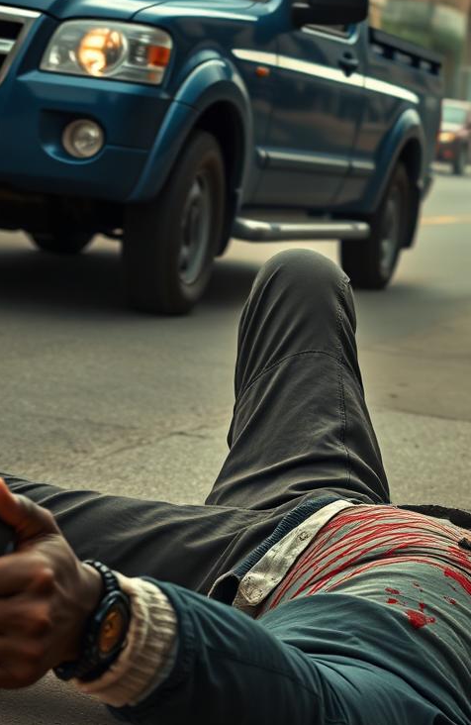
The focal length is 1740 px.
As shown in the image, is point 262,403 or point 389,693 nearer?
point 389,693

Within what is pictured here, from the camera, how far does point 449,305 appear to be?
32.6ft

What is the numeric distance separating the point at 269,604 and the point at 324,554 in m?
0.12

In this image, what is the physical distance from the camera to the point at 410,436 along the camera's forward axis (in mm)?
5722

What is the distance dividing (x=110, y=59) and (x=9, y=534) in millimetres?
5571

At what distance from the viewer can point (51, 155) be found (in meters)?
7.19

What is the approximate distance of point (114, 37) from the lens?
7242mm

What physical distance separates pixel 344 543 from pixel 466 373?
4525 millimetres

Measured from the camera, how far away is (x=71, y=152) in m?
7.22

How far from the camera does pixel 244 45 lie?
8.00 meters

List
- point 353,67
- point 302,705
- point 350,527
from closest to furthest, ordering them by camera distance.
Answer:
point 302,705 < point 350,527 < point 353,67

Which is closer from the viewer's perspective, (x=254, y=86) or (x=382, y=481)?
(x=382, y=481)

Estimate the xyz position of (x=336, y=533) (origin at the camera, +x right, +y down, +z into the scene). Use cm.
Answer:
(17, 28, 283)

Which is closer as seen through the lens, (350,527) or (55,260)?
(350,527)

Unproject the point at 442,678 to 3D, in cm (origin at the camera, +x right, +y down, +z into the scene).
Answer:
(29, 44, 241)

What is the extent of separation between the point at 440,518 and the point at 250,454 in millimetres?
374

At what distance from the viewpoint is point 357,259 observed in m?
10.2

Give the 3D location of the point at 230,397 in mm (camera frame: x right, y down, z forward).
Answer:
(-19, 122, 6066)

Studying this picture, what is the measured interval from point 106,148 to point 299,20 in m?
1.69

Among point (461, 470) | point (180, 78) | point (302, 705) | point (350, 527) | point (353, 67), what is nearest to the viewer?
point (302, 705)

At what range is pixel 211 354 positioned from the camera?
6924 mm

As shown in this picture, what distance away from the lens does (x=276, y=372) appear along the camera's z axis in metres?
3.24

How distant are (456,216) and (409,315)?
10127 millimetres
